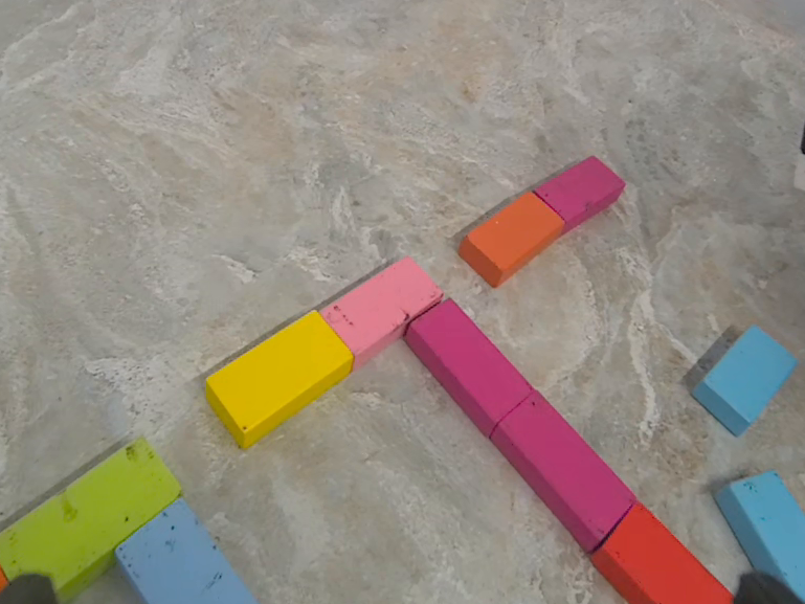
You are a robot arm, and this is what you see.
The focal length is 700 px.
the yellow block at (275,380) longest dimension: 2.4 inches
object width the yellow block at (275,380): 1.3 inches
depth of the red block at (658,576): 11.2 inches
